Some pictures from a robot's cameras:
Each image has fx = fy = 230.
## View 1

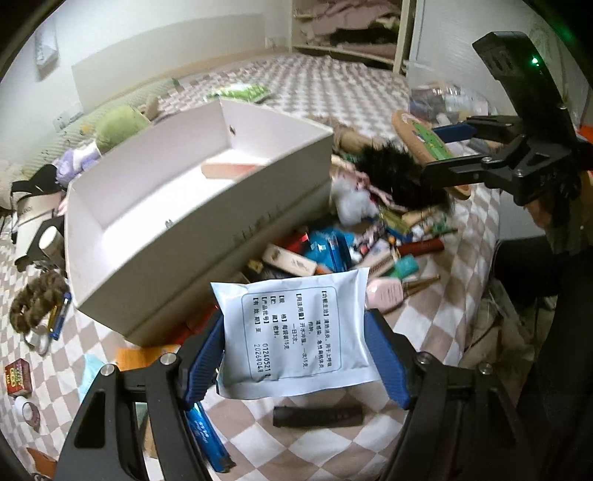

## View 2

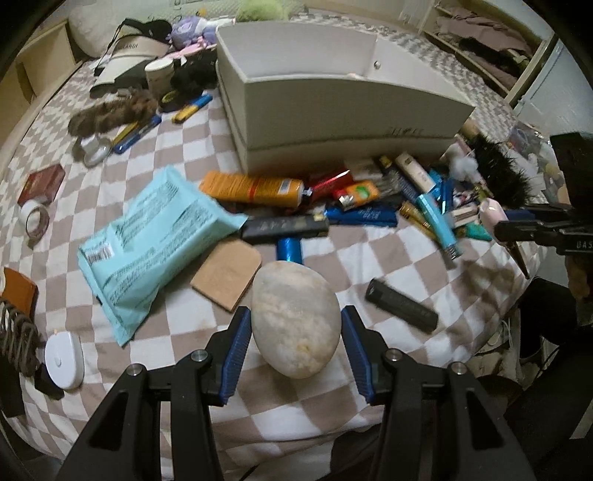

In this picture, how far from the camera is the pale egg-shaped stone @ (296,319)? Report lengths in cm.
10.4
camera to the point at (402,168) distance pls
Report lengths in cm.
23.9
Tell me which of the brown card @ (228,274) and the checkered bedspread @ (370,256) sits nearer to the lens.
brown card
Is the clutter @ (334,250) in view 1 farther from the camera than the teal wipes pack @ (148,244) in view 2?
Yes
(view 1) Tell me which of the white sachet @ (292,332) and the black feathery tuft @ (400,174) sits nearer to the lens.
white sachet
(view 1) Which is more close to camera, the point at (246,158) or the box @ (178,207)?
box @ (178,207)
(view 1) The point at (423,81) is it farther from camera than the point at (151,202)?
Yes
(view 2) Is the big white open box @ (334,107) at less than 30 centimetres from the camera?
Yes
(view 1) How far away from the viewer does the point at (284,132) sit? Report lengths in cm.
29.5
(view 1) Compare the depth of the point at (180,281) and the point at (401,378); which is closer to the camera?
point at (401,378)
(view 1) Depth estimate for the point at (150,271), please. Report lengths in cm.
15.4
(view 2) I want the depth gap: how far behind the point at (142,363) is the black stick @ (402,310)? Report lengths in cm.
4.5
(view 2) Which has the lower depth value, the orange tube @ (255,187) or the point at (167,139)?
orange tube @ (255,187)
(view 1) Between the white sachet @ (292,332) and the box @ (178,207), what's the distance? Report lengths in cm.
30.3
